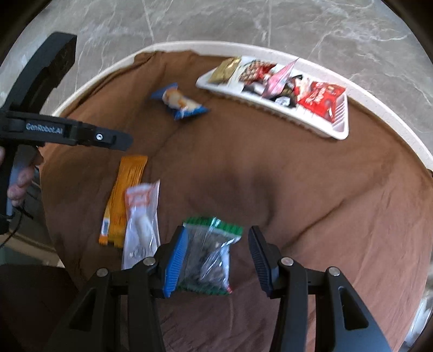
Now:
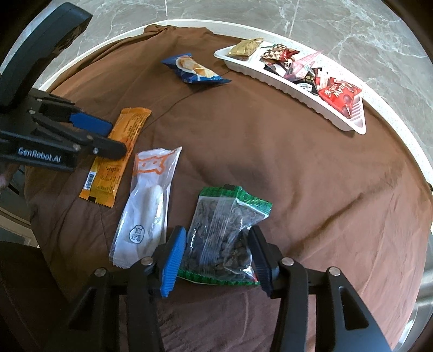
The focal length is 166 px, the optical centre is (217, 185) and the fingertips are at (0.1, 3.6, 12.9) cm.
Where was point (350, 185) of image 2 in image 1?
[331, 193]
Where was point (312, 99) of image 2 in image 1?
[289, 114]
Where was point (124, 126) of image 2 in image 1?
[126, 176]
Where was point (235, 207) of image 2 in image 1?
[209, 235]
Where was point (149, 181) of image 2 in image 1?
[140, 212]
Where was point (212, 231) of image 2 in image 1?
[192, 253]
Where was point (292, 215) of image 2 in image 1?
[267, 230]
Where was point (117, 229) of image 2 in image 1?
[123, 251]
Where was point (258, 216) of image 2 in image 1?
[230, 240]
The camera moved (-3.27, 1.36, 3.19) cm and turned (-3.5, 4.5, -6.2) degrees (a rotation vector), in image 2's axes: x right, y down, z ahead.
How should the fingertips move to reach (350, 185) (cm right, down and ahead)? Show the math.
In image 1: (331, 193)
Lens distortion: too large to triangulate
Estimated depth ≈ 15.5 cm
Right of the camera ≈ 16.3 cm
Down from the camera ≈ 0.0 cm
Offset = (right, down, depth) − fingertips = (16.3, 0.0, 15.5) − (0.1, 3.6, 12.9) = (16.2, -3.6, 2.6) cm
Would the fingertips close on that exact spot? no
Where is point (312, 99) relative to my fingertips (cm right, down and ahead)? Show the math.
In image 1: (289, 114)
Lens distortion: too large to triangulate
Estimated depth ≈ 17.7 cm
Right of the camera ≈ 13.0 cm
Down from the camera ≈ -11.8 cm
Offset = (right, down, depth) − fingertips = (13.0, -11.8, 17.7) − (0.1, 3.6, 12.9) = (12.9, -15.4, 4.8) cm
Would the fingertips close on that exact spot? no
